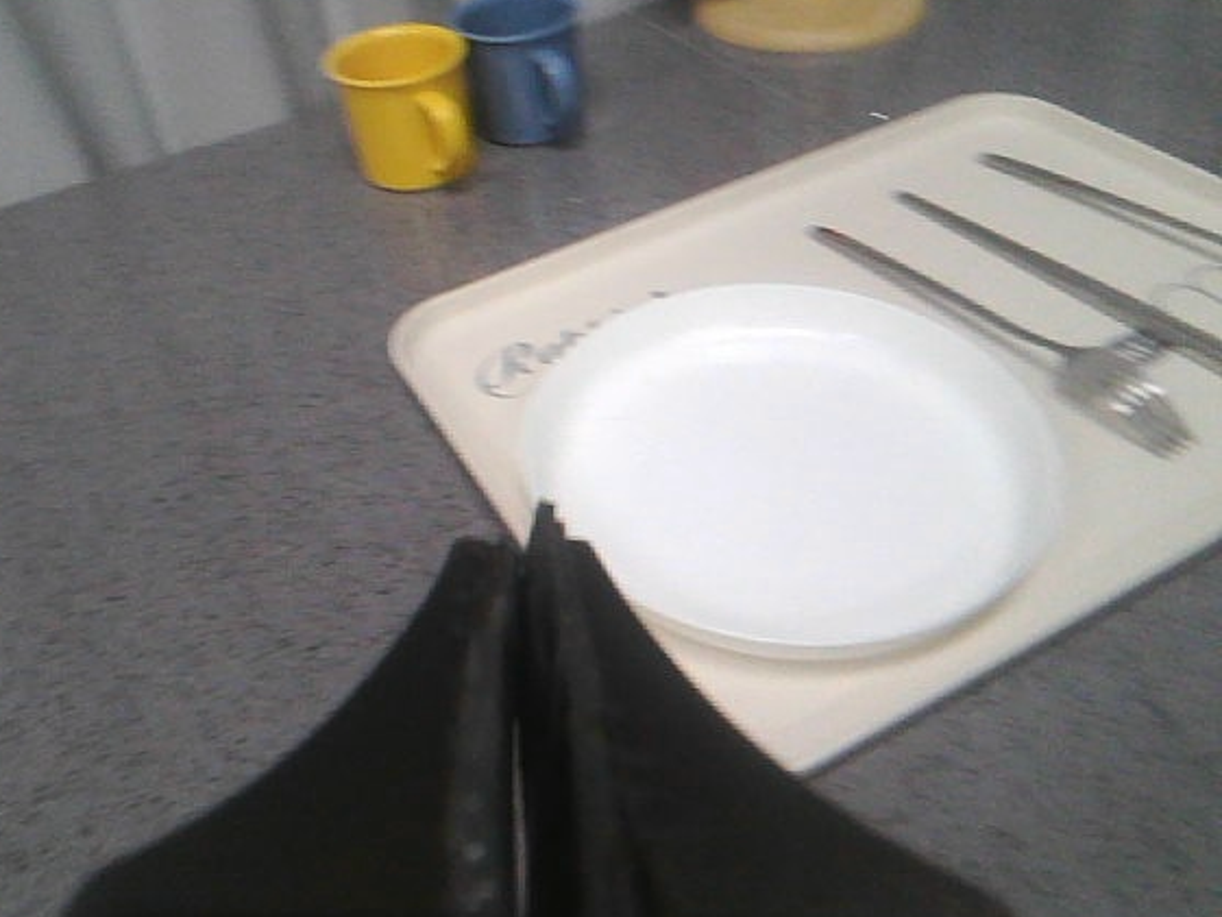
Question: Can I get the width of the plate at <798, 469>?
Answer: 7.2 inches

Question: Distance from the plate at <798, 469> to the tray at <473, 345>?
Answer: 6.2 inches

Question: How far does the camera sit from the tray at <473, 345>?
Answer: 18.8 inches

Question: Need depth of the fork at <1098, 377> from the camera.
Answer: 15.9 inches

